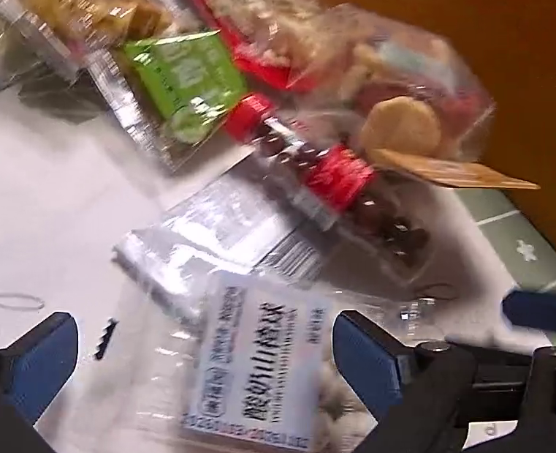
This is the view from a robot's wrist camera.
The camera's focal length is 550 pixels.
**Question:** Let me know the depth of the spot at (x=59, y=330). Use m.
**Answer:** 0.126

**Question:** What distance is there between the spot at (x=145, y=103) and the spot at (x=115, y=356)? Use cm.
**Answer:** 11.0

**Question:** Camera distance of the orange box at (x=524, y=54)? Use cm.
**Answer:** 25.3

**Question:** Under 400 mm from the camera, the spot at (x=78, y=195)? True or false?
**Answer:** True

